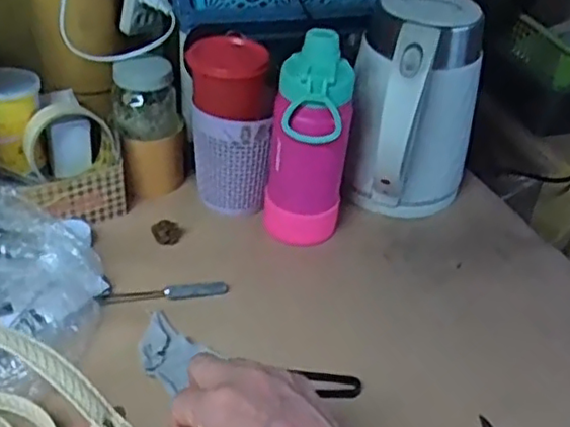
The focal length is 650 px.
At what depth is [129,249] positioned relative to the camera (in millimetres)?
651

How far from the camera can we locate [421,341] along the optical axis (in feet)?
1.97

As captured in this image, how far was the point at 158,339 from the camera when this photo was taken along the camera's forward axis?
0.54 m

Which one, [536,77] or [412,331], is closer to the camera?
[412,331]

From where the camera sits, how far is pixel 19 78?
65.2 centimetres

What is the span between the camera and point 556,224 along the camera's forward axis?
882 millimetres

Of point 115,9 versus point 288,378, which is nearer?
point 288,378

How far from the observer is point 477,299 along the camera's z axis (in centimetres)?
62.8

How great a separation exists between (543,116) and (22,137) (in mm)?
669

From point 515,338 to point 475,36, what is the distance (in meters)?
0.30

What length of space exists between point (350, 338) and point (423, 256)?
0.434ft

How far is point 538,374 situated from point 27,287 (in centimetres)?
44.1

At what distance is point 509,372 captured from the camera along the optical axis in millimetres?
563

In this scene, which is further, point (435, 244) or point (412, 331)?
point (435, 244)

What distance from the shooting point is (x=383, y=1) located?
25.85 inches

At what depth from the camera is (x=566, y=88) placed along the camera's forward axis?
0.86m

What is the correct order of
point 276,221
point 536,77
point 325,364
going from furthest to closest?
point 536,77 → point 276,221 → point 325,364

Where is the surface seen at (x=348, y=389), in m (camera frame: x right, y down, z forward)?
(0.052, 0.142, 0.526)

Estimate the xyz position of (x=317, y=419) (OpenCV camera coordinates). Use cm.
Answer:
(1.8, 11.3, 35.5)

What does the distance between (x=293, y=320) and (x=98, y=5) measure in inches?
15.37

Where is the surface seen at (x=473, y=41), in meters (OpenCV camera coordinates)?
(0.192, -0.175, 0.660)

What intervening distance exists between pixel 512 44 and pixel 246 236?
52.8 cm

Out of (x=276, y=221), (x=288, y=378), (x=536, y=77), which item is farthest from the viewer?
(x=536, y=77)
